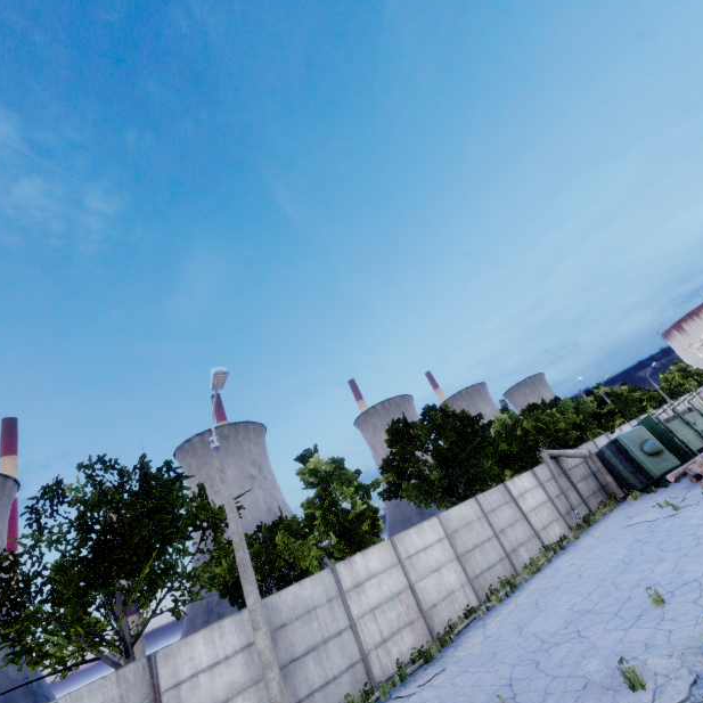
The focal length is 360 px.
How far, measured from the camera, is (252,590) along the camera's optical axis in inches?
405

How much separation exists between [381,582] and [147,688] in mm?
7672

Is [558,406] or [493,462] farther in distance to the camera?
[558,406]

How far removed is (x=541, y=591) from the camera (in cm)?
1305

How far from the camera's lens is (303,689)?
34.7 ft

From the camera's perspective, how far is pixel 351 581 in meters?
13.1

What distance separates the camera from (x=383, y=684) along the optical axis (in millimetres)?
10728

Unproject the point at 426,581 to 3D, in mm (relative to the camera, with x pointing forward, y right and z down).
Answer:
(14387, 3010, 9287)

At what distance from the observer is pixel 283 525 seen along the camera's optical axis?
17697 millimetres

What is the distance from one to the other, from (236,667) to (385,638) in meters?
5.08

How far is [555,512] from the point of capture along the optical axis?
2048cm

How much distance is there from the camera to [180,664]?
970 cm

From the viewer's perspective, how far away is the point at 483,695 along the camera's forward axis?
26.7 ft

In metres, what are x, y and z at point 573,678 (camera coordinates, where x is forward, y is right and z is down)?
(7.20, 4.47, 6.63)

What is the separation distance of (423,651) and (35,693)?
8204cm

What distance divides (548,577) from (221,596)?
1360cm

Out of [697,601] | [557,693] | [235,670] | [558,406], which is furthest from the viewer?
[558,406]

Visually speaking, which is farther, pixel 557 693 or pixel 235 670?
pixel 235 670

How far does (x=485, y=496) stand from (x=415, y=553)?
237 inches

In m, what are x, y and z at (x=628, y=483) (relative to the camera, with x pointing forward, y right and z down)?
(21.71, 16.67, 8.09)

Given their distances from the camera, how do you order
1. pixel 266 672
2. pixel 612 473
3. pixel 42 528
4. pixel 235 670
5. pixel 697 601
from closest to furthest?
pixel 697 601
pixel 266 672
pixel 235 670
pixel 42 528
pixel 612 473

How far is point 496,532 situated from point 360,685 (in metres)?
9.30

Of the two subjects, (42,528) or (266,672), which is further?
(42,528)
